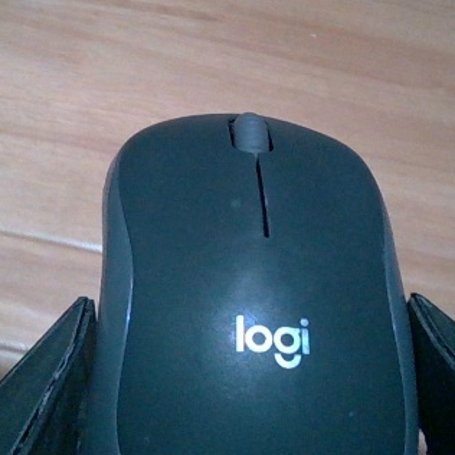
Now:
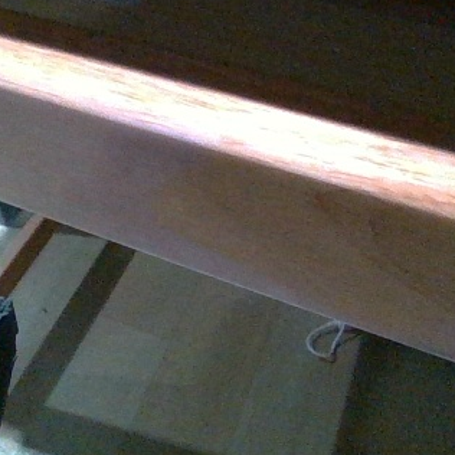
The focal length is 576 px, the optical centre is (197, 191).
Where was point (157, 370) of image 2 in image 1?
out of view
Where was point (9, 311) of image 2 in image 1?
on the gripper
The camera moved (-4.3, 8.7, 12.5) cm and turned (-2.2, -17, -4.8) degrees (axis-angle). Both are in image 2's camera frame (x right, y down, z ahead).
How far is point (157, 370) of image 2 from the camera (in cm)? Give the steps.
In image 1: out of view, so can't triangulate
Estimated depth ≈ 79.9 cm
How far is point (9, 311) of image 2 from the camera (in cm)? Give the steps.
In image 1: it moves with the camera, so can't triangulate
Estimated depth ≈ 9.7 cm
